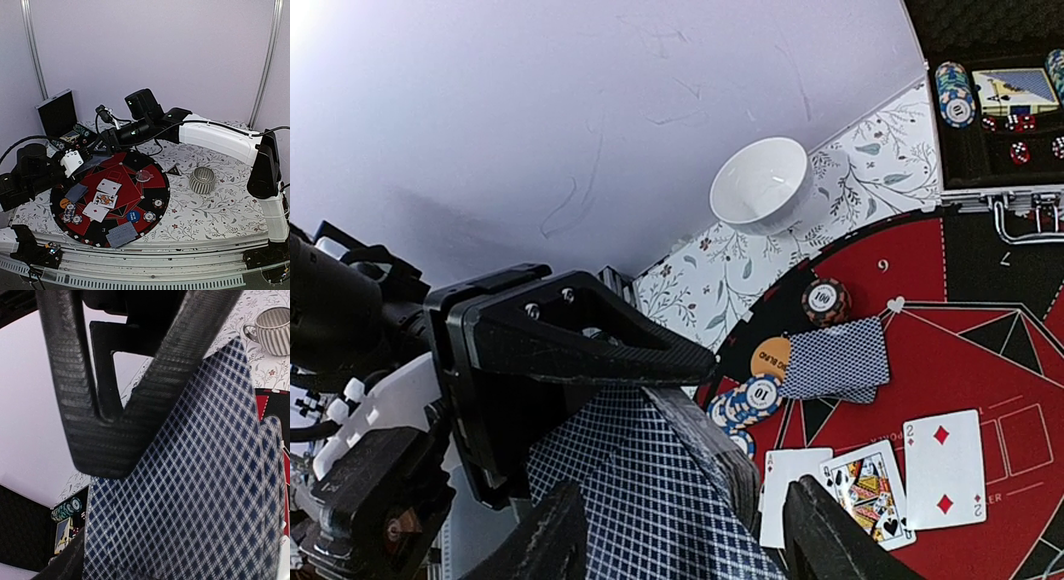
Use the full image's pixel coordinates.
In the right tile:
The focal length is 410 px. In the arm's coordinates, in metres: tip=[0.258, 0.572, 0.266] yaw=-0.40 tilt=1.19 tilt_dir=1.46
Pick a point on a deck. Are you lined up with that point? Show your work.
Deck: pixel (641, 484)
Spot straight below the gripper: (687, 498)
Gap right in the picture ≈ -0.017 m
Gap up in the picture ≈ 0.006 m
Picture right, in the arm's axes = (cos(yaw), sin(yaw)) = (cos(-0.40), sin(-0.40)) = (0.921, -0.389)
Picture up, in the arm's axes = (-sin(yaw), cos(yaw)) = (0.389, 0.921)
Move = gap right * picture right + gap up * picture up = -0.017 * (0.921, -0.389) + 0.006 * (0.389, 0.921) = (-0.013, 0.012) m
Target = tip + move = (0.258, 0.572) + (-0.013, 0.012) = (0.245, 0.584) m
Distance to move = sqrt((-0.013)^2 + 0.012^2) = 0.018 m
Lined up (within 0.02 m)? 0.018 < 0.02, so yes
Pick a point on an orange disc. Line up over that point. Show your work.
Orange disc: pixel (772, 359)
Spot straight below the gripper: (687, 498)
Gap right in the picture ≈ -0.063 m (as if seen from straight overhead; perspective puts the point's pixel right of the landing spot)
Gap up in the picture ≈ 0.158 m
Picture right, in the arm's axes = (cos(yaw), sin(yaw)) = (cos(-0.40), sin(-0.40)) = (0.921, -0.389)
Picture up, in the arm's axes = (-sin(yaw), cos(yaw)) = (0.389, 0.921)
Move = gap right * picture right + gap up * picture up = -0.063 * (0.921, -0.389) + 0.158 * (0.389, 0.921) = (0.003, 0.170) m
Target = tip + move = (0.258, 0.572) + (0.003, 0.170) = (0.261, 0.742) m
Distance to move = sqrt(0.003^2 + 0.170^2) = 0.170 m
Lined up before moving (within 0.02 m)? 0.170 >= 0.02, so no
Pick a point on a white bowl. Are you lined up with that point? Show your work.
White bowl: pixel (762, 184)
Spot straight below the gripper: (687, 498)
Gap right in the picture ≈ -0.026 m (as if seen from straight overhead; perspective puts the point's pixel right of the landing spot)
Gap up in the picture ≈ 0.351 m
Picture right, in the arm's axes = (cos(yaw), sin(yaw)) = (cos(-0.40), sin(-0.40)) = (0.921, -0.389)
Picture up, in the arm's axes = (-sin(yaw), cos(yaw)) = (0.389, 0.921)
Move = gap right * picture right + gap up * picture up = -0.026 * (0.921, -0.389) + 0.351 * (0.389, 0.921) = (0.113, 0.333) m
Target = tip + move = (0.258, 0.572) + (0.113, 0.333) = (0.371, 0.905) m
Distance to move = sqrt(0.113^2 + 0.333^2) = 0.352 m
Lined up (within 0.02 m)? 0.352 >= 0.02, so no
